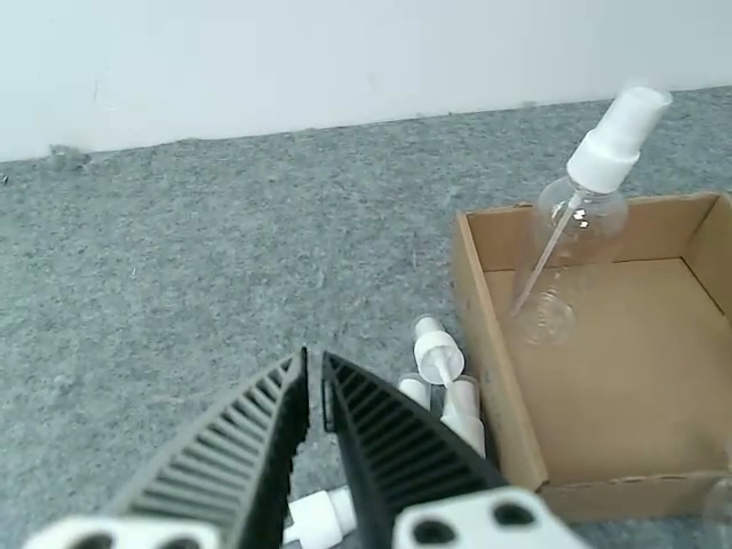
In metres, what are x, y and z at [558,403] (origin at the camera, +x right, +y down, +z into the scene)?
(0.117, 0.075, 0.313)

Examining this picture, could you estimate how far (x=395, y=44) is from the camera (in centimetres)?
50.9

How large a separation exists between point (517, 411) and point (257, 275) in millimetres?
230

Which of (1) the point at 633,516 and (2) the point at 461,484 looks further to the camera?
(1) the point at 633,516

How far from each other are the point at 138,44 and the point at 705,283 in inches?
20.61

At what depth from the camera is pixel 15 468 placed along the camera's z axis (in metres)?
0.296

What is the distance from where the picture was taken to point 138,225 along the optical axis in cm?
44.6

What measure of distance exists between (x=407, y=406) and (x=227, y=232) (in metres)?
0.357

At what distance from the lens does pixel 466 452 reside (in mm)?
91

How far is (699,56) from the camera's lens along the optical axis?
0.528 meters

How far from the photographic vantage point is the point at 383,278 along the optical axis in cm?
39.1

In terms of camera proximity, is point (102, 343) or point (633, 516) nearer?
point (633, 516)

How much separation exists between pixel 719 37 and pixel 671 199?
0.294m

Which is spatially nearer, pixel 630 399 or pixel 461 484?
pixel 461 484

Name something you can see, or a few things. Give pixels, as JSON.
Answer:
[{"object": "loose spray tops", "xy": [440, 368]}]

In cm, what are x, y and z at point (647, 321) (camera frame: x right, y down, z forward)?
(19.0, 2.9, 35.0)

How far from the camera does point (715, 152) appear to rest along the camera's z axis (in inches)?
18.78

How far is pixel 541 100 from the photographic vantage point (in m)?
0.558
